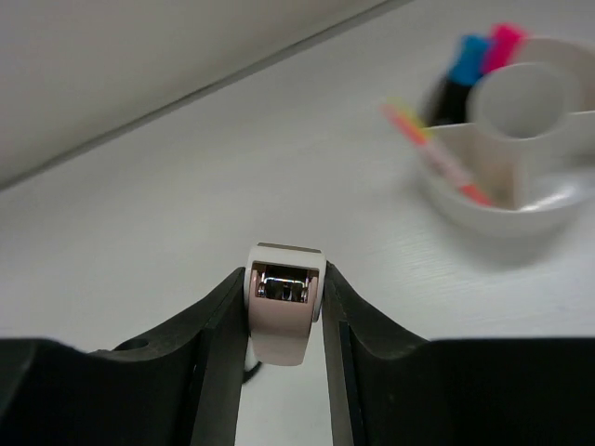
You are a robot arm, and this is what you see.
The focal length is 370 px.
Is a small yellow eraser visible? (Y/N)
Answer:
N
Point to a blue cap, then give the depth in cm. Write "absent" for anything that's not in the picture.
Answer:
x=469, y=56, 28.9 cm
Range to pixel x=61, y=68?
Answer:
49.2 cm
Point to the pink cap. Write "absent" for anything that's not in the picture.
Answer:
x=505, y=42
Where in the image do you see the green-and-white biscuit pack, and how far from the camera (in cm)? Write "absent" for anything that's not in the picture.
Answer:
absent
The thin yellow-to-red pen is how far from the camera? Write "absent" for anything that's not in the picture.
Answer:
29.1 cm
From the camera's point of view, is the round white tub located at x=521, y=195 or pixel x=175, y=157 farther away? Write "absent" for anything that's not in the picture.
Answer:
Pixel x=175, y=157
